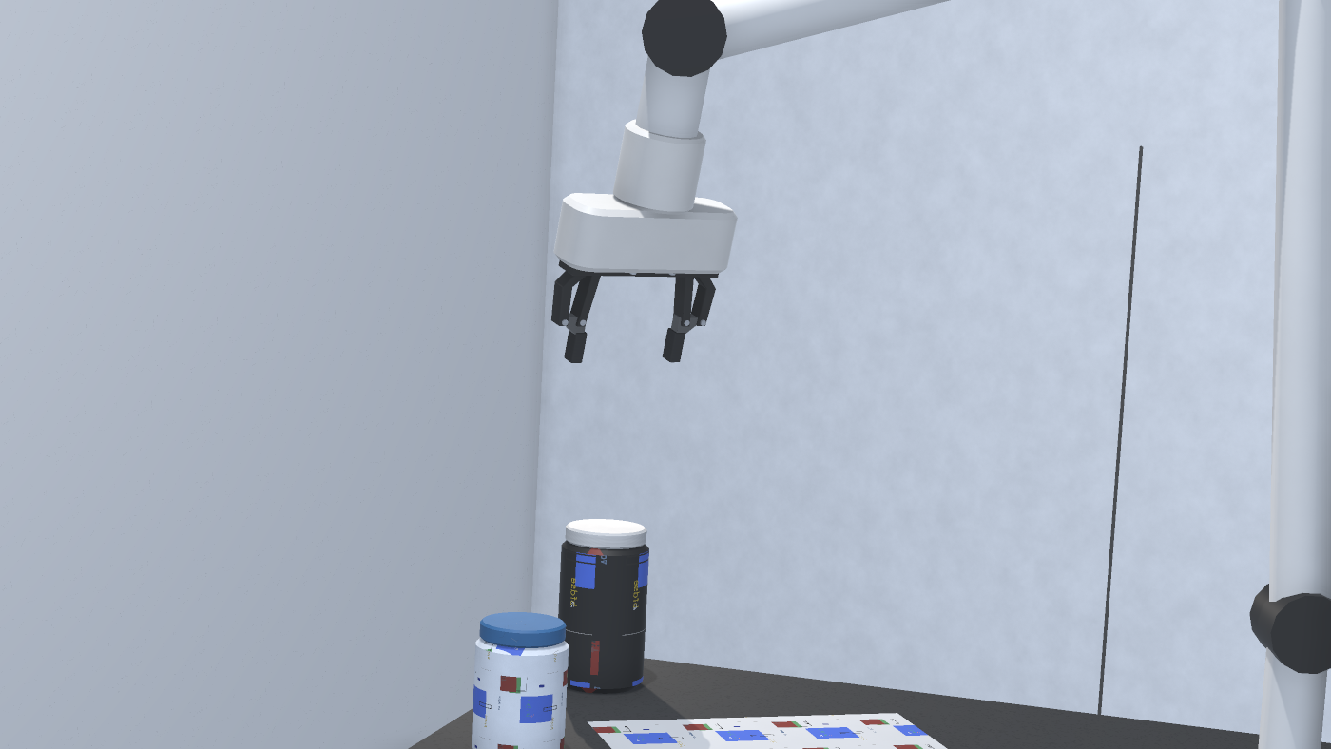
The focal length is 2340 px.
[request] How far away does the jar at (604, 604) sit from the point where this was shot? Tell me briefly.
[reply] Approximately 2.17 meters.
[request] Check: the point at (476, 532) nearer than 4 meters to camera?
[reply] no
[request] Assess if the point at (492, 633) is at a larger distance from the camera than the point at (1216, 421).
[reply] no
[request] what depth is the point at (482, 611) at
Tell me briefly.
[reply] Estimated at 5.36 meters.
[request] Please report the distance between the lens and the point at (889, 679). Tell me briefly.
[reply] 4.84 meters or so.
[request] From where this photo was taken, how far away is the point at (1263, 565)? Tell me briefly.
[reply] Close to 4.29 meters.
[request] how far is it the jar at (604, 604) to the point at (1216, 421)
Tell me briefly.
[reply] Looks like 2.42 meters.
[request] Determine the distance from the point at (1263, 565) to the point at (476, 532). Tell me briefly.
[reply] Looks like 1.84 meters.
